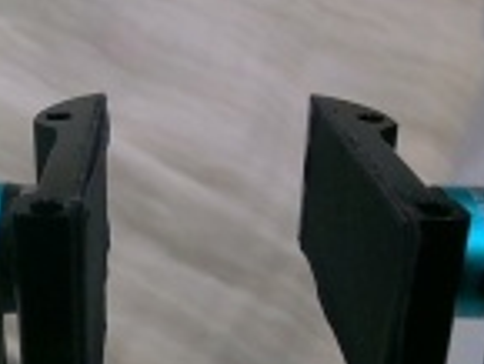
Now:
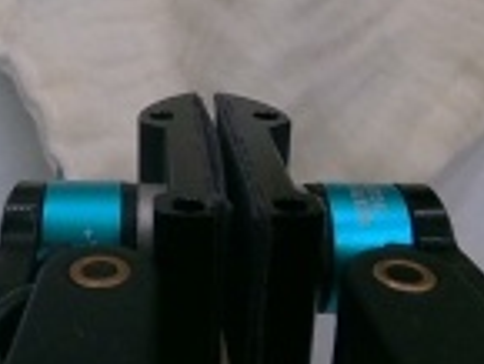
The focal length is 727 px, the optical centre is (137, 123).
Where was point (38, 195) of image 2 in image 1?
on the gripper
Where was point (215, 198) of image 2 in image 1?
on the gripper
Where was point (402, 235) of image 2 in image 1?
on the gripper
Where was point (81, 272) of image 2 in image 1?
on the gripper
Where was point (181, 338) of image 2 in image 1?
on the gripper
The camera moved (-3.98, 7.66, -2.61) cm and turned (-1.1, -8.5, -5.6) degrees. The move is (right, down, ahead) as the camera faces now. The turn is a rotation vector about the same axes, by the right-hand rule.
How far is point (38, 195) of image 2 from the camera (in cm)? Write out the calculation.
Same point in image 1: it moves with the camera, so can't triangulate
Estimated depth ≈ 8.5 cm
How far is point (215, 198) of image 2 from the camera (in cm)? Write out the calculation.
Same point in image 1: it moves with the camera, so can't triangulate
Estimated depth ≈ 8.0 cm
